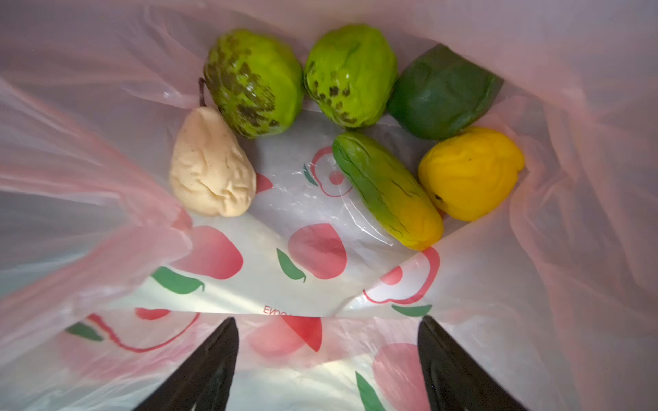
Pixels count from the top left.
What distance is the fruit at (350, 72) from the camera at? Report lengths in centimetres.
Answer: around 16.6 cm
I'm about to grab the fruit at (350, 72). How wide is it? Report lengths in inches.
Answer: around 2.6 in
